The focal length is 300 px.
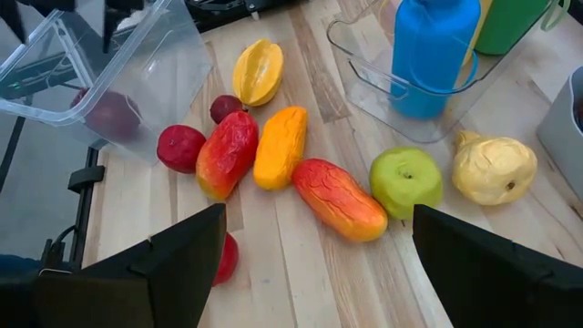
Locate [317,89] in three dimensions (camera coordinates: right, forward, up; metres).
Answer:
(0.039, 0.438, 0.112)

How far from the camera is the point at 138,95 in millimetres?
380

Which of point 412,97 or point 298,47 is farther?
point 298,47

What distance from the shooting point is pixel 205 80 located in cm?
50.7

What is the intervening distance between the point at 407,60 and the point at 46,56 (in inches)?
19.44

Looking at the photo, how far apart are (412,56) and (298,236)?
0.739 feet

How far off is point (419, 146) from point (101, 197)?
0.46m

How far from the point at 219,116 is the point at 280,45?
0.604 feet

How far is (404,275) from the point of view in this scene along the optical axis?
299 millimetres

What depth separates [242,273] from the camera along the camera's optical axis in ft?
1.11

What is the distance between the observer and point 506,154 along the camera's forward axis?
0.874 feet

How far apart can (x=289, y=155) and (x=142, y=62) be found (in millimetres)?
224

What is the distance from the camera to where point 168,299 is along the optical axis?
66 millimetres

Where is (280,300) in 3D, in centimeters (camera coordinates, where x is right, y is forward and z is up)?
(-1.2, 31.5, -14.5)

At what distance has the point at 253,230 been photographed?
0.36m

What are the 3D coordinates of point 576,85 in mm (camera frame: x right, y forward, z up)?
(274, 281, 77)

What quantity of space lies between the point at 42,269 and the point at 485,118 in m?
0.56

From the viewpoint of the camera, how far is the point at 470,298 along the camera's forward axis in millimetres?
75

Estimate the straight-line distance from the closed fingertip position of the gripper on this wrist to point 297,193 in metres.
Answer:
0.26

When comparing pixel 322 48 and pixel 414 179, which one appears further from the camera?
pixel 322 48

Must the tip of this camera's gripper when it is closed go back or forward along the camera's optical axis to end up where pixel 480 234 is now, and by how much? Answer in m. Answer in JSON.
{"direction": "back", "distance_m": 0.033}

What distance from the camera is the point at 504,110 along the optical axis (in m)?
0.35

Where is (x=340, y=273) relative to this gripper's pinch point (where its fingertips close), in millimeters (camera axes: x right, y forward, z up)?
(41, 204, -97)

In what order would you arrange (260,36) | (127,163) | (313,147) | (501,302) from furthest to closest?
(260,36)
(127,163)
(313,147)
(501,302)

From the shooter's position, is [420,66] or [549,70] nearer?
[420,66]

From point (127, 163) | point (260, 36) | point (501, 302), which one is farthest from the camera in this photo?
point (260, 36)

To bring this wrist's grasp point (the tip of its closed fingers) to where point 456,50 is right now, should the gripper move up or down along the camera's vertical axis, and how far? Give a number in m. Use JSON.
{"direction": "up", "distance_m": 0.124}
